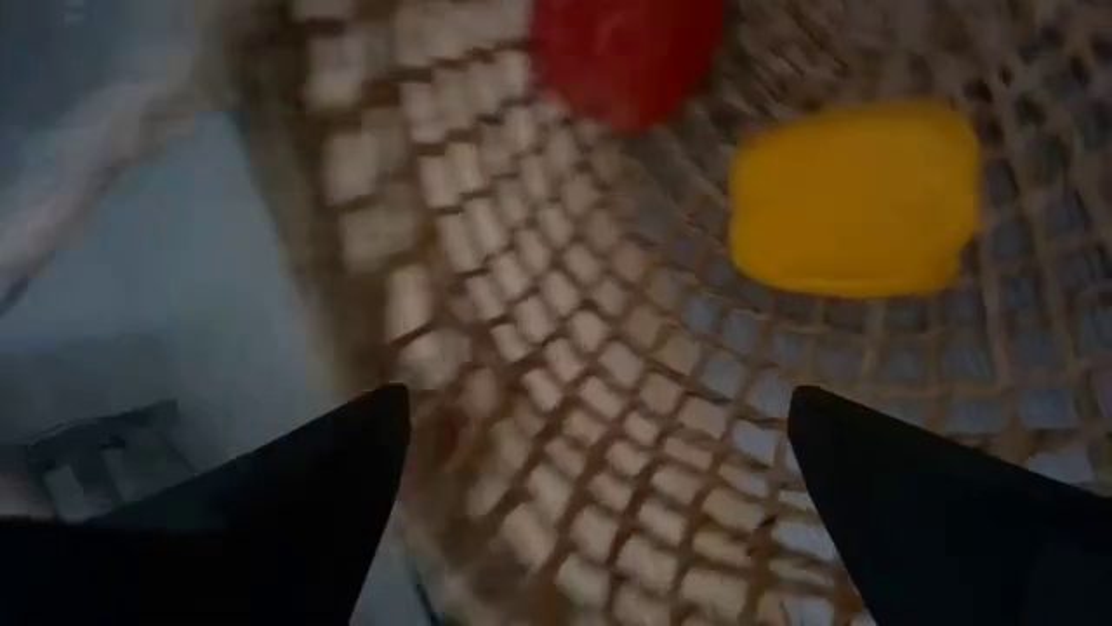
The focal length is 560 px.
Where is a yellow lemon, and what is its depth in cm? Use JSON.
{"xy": [855, 183], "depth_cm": 19.8}
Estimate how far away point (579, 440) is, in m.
0.247
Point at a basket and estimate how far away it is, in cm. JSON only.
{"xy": [584, 223], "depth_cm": 30.1}
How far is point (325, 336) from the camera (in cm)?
14.0
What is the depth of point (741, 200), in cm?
22.4
